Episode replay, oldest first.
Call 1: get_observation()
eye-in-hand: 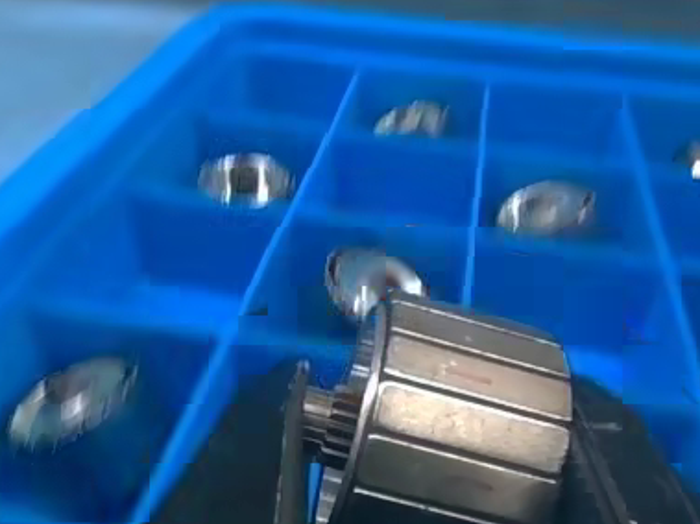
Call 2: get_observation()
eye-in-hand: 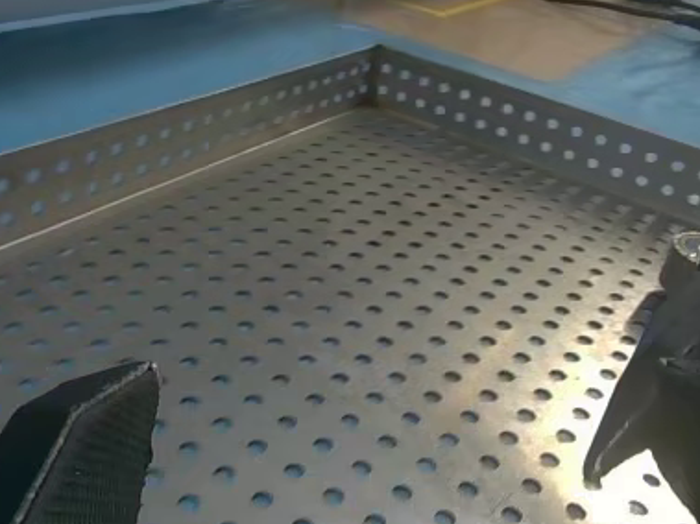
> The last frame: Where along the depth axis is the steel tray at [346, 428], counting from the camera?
Estimated at 23.0 cm.
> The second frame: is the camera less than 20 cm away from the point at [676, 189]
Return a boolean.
False
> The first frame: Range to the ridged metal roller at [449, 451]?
Approximately 7.5 cm.
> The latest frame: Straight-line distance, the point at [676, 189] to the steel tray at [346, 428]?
It comes to 26.7 cm.
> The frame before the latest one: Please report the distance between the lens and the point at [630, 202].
About 22.4 cm.
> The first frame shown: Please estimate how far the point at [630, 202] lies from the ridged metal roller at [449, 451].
Roughly 17.1 cm in a straight line.
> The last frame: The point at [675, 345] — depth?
Somewhere near 15.9 cm.
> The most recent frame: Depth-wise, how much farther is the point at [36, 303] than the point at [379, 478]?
Roughly 5.4 cm farther from the camera.
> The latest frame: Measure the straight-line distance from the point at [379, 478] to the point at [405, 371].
About 5.4 cm.
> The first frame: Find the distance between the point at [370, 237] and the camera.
Close to 19.5 cm.
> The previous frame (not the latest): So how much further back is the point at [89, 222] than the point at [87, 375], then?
2.9 cm behind.
